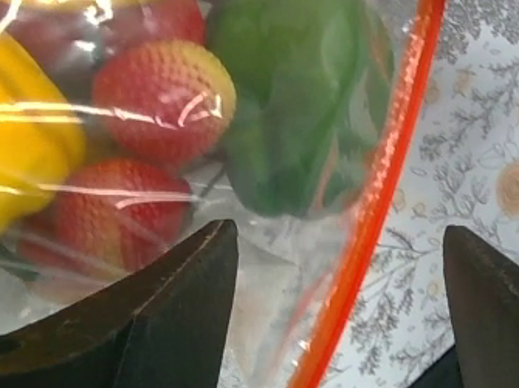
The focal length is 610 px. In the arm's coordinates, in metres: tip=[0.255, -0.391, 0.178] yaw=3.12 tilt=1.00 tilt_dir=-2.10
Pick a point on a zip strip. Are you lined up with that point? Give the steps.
Zip strip: pixel (375, 204)
Going straight down, the gripper lands at: (133, 187)
Gap right in the image ≈ 0.074 m
Gap up in the image ≈ -0.004 m
Image right, in the arm's axes = (cos(yaw), sin(yaw)) = (cos(3.12), sin(3.12)) = (-1.000, 0.022)
Image up, in the arm's axes = (-sin(yaw), cos(yaw)) = (-0.022, -1.000)
Move = gap right · image right + gap up · image up = 0.074 · (-1.000, 0.022) + (-0.004) · (-0.022, -1.000) = (-0.074, 0.006) m
New position = tip + move = (0.255, -0.391) + (-0.074, 0.006) = (0.181, -0.385) m
Length of the move = √((-0.074)² + 0.006²) = 0.074 m
Lined up (within 0.02 m)? 0.074 ≥ 0.02, so no
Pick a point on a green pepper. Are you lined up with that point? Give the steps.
Green pepper: pixel (305, 53)
Going straight down, the gripper lands at: (133, 187)
Gap right in the image ≈ 0.027 m
Gap up in the image ≈ 0.053 m
Image right, in the arm's axes = (cos(yaw), sin(yaw)) = (cos(3.12), sin(3.12)) = (-1.000, 0.022)
Image up, in the arm's axes = (-sin(yaw), cos(yaw)) = (-0.022, -1.000)
Move = gap right · image right + gap up · image up = 0.027 · (-1.000, 0.022) + 0.053 · (-0.022, -1.000) = (-0.028, -0.052) m
New position = tip + move = (0.255, -0.391) + (-0.028, -0.052) = (0.227, -0.443) m
Length of the move = √((-0.028)² + (-0.052)²) = 0.059 m
Lined up (within 0.02 m)? 0.059 ≥ 0.02, so no
